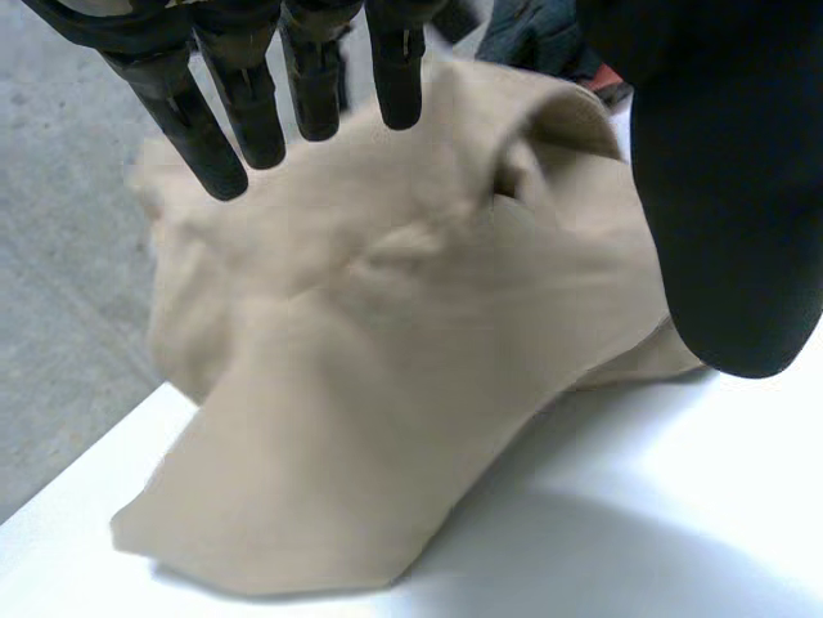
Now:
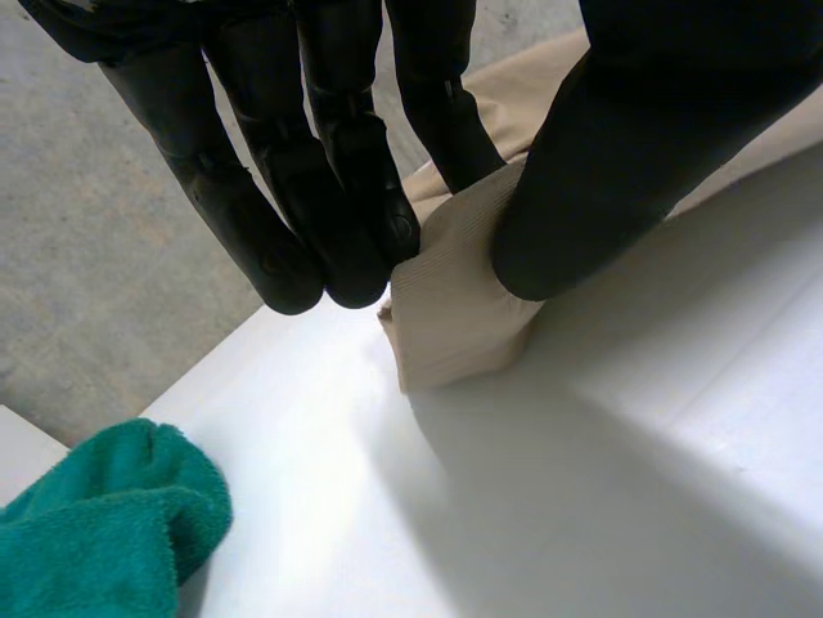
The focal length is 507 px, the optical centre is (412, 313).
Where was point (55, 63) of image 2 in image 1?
out of view
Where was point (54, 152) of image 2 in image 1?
out of view
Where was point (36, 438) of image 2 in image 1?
out of view
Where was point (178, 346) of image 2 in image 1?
out of view
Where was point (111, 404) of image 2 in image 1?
out of view
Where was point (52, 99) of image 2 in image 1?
out of view
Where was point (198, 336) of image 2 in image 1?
out of view
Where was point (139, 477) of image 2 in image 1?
out of view
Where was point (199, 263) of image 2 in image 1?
out of view
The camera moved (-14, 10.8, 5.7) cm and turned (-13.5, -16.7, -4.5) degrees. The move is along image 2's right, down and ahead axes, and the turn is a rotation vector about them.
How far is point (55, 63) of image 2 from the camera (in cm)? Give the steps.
In image 1: out of view, so can't triangulate
Estimated depth ~ 51.7 cm
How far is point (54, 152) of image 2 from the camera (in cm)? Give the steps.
In image 1: out of view, so can't triangulate
Estimated depth ~ 53.6 cm
